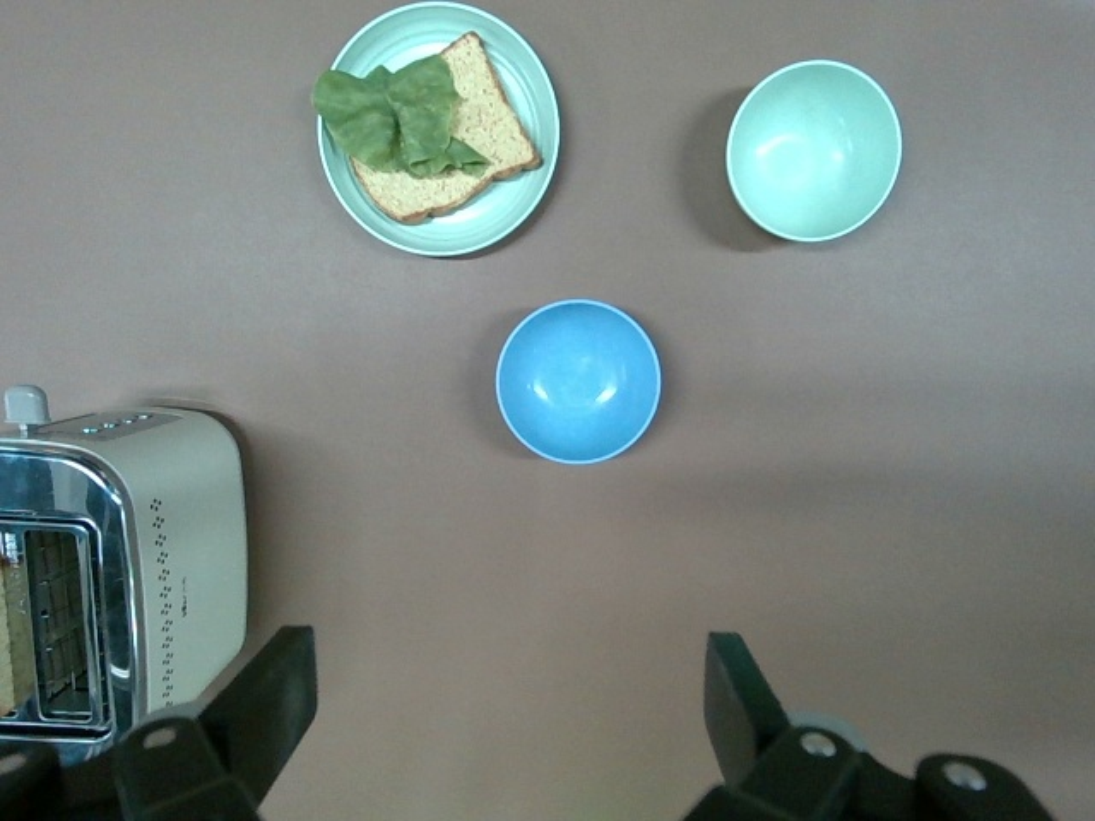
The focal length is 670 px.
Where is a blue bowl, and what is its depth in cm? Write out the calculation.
Position in the image: (580, 382)
Edge pixels: (497, 382), (661, 382)
Span in pixels = 661 - 497 = 164 px
Actual span: about 13.7 cm
Distance = focal length * actual span / span in pixels = 670 * 13.7 / 164 = 56.0 cm
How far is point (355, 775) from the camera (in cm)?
66.1
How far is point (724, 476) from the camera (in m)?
0.608
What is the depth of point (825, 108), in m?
0.538
